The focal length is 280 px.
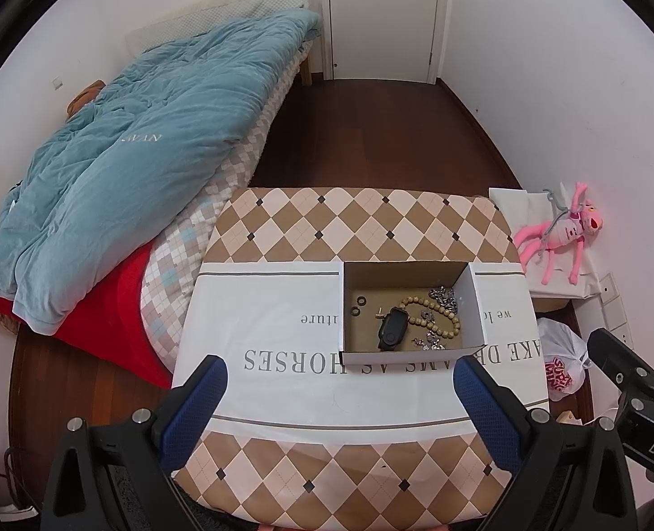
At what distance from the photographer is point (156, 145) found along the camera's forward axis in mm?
404

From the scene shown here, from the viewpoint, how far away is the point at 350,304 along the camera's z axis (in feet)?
1.296

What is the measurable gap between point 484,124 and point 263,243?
1.548 meters

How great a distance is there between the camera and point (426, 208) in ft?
1.601

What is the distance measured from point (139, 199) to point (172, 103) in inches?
10.84

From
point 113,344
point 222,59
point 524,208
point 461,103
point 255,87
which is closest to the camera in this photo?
point 113,344

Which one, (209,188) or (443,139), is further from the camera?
(443,139)

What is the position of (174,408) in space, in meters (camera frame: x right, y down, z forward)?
(-0.048, 0.044, 0.068)

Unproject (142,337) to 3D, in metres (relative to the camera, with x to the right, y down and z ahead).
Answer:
(-0.318, 0.119, 0.384)

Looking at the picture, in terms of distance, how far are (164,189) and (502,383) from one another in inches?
24.62

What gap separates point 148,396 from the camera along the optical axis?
0.719 meters

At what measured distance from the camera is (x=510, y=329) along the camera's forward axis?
0.354m

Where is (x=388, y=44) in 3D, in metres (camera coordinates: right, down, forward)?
(0.451, -1.727, 1.600)

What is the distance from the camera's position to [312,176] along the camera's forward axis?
122.7 cm

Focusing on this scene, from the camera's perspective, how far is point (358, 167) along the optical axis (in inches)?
49.31

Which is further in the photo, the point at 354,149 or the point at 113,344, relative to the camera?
the point at 354,149

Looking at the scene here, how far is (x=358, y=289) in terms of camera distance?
0.406 meters

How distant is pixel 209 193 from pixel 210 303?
0.251 meters

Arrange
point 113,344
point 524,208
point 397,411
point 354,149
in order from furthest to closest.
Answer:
point 354,149
point 524,208
point 113,344
point 397,411

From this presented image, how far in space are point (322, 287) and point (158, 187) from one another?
0.332 meters

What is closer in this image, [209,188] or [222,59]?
[209,188]

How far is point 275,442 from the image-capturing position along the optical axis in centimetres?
29.8

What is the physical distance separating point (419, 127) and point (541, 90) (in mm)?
816
